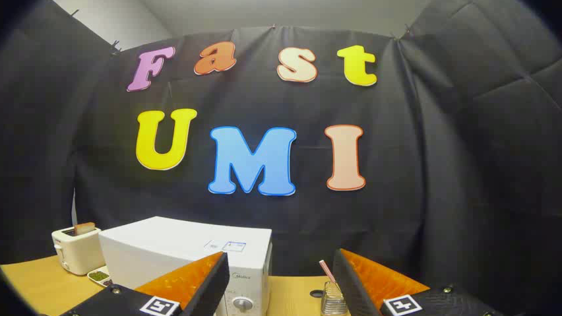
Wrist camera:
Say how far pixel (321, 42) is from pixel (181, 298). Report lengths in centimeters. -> ~114.9 centimeters
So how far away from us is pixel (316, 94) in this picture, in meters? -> ~0.859 meters
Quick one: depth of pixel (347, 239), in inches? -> ~28.9 inches
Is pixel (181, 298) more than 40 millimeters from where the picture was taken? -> Yep
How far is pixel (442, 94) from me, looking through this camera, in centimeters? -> ~62.1 centimeters
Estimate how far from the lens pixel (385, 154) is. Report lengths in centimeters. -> ~76.4 centimeters
